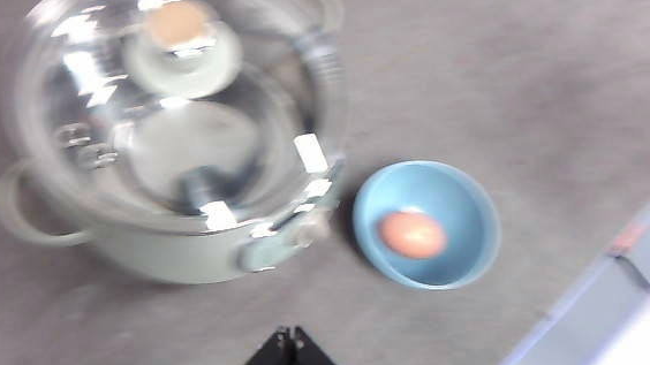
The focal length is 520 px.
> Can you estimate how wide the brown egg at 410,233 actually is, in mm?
40 millimeters.
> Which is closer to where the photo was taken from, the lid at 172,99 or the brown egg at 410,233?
The lid.
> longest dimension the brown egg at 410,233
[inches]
2.2 inches.
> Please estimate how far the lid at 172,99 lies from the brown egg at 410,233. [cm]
22.9 centimeters.
